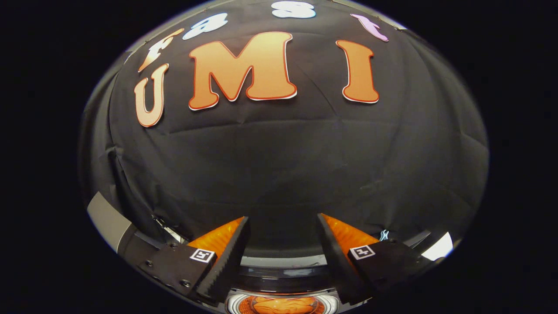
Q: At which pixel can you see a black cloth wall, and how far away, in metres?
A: (279, 165), 0.510 meters
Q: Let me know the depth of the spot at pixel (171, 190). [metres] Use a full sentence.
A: The range from the camera to the spot at pixel (171, 190) is 0.572 meters.
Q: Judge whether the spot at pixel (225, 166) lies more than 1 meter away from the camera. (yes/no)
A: no
